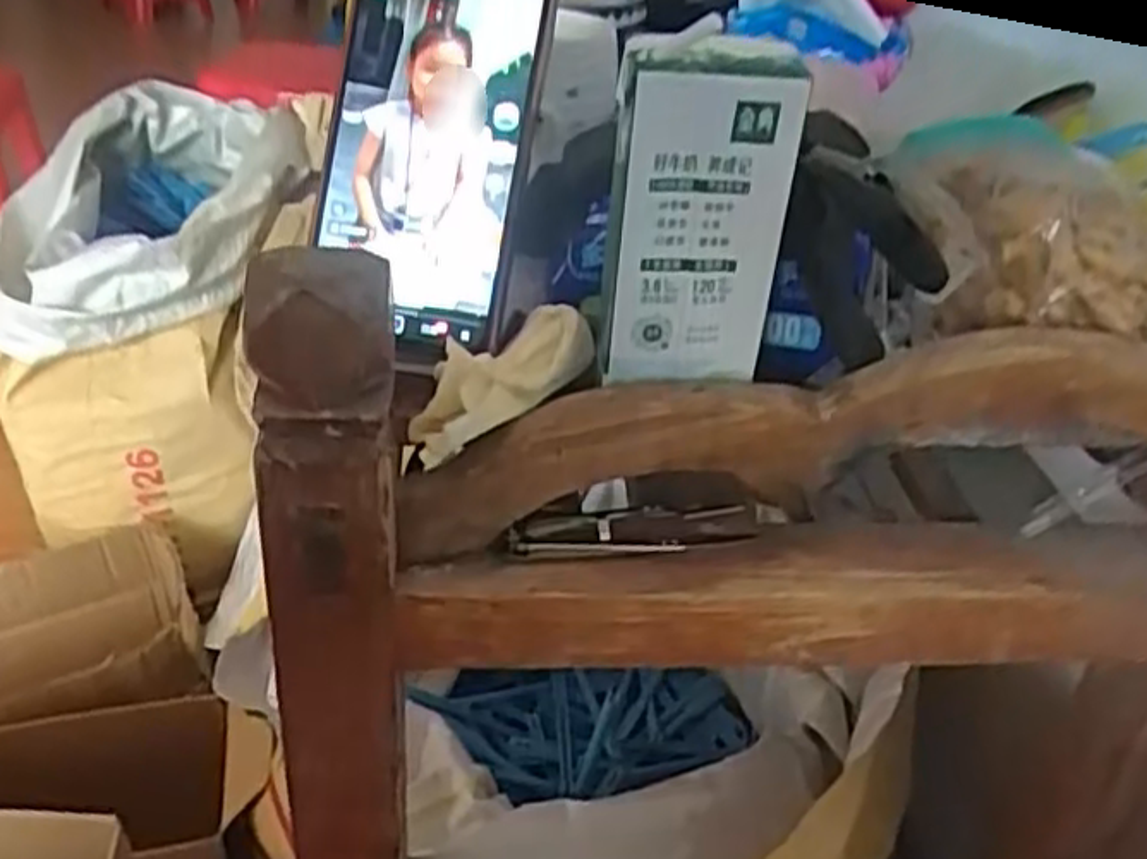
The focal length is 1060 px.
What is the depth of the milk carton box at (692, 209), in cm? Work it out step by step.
Opposite edges: (720, 34), (690, 379)
Actual size ≈ 12.0 cm
Apparent size = √((720 - 690)² + (379 - 34)²) = 346 px
Depth = focal length · actual size / apparent size = 1060 · 12.0 / 346 = 36.8 cm
